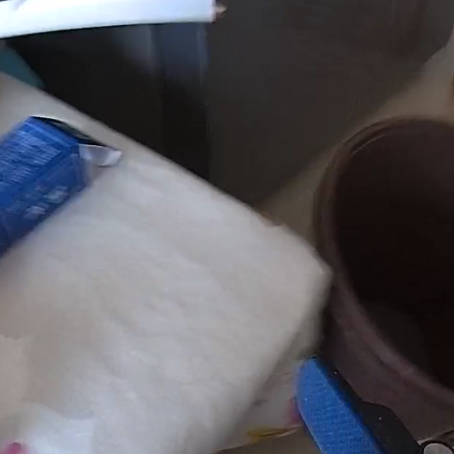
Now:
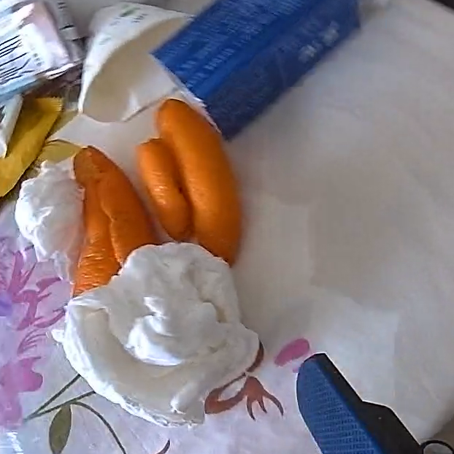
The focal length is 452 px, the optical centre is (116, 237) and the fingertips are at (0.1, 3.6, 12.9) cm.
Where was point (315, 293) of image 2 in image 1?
[27, 406]
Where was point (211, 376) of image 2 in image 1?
out of view
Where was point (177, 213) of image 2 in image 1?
out of view
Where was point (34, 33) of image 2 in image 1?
out of view
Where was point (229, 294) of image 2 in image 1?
out of view
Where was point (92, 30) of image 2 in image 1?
out of view
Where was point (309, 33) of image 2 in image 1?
[34, 197]
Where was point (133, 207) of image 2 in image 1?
out of view
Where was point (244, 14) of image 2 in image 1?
out of view
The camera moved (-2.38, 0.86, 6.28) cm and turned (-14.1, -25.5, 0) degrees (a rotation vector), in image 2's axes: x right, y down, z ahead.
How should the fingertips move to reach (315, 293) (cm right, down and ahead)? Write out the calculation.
Match in image 1: (27, 406)
Lens distortion: too large to triangulate
Estimated depth ≈ 16.8 cm
Right of the camera ≈ 8.0 cm
Down from the camera ≈ 2.3 cm
Offset = (right, down, depth) - fingertips = (8.0, 2.3, 16.8) - (0.1, 3.6, 12.9) = (7.9, -1.3, 3.9) cm
Between the fingers? no
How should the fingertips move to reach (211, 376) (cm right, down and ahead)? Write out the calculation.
Match in image 1: out of view, so can't triangulate
Estimated depth ≈ 15.4 cm
Right of the camera ≈ 3.4 cm
Down from the camera ≈ 5.0 cm
Offset = (right, down, depth) - fingertips = (3.4, 5.0, 15.4) - (0.1, 3.6, 12.9) = (3.3, 1.4, 2.5) cm
Between the fingers? no
